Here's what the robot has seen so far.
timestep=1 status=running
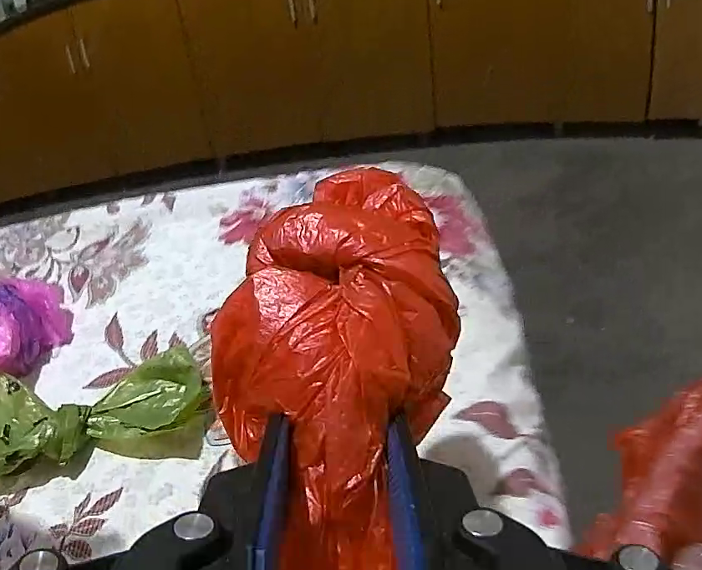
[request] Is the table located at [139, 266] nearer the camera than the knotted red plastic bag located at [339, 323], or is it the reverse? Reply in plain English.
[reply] The nearer one is the knotted red plastic bag.
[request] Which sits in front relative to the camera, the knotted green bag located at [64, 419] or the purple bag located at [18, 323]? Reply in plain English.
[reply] It looks like the knotted green bag is nearer.
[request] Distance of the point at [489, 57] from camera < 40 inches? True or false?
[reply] false
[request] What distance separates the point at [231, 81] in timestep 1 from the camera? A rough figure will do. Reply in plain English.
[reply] 60 inches, roughly.
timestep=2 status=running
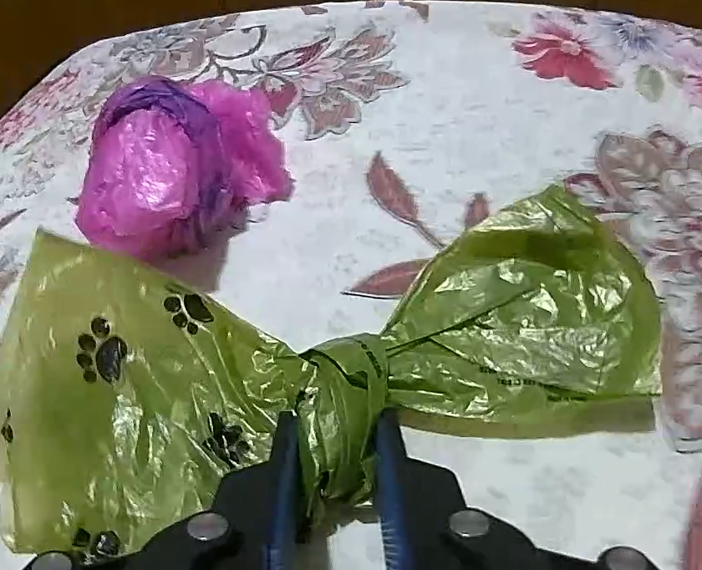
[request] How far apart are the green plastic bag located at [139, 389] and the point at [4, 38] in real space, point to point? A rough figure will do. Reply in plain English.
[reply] ~76 inches
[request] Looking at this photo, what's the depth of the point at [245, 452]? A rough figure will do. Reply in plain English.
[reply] The point at [245, 452] sits about 5 inches away.
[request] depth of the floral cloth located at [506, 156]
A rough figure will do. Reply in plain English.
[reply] About 8 inches from the camera.
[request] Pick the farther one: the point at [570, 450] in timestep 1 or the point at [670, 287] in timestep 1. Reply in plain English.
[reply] The point at [670, 287] in timestep 1 is further.
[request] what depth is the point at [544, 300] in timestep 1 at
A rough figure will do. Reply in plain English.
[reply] Roughly 42 inches from the viewpoint.
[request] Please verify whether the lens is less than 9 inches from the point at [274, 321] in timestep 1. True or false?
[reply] true
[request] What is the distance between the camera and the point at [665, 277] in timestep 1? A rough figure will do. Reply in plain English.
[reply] I'd say 42 inches.
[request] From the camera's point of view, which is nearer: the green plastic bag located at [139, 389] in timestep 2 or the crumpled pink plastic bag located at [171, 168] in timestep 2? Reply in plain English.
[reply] It looks like the green plastic bag is nearer.
